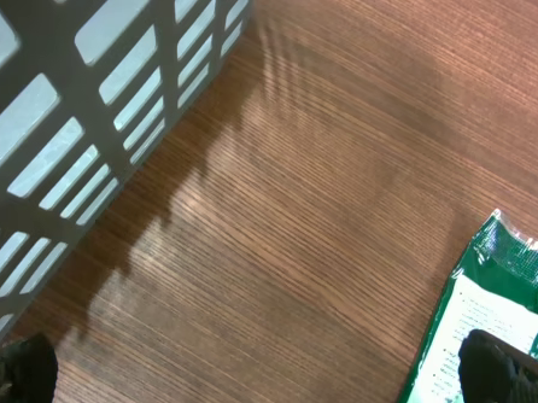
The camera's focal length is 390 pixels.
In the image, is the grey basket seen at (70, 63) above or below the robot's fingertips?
above
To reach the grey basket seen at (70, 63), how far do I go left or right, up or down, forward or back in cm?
4.4 left; 6.4 up; 2.7 forward
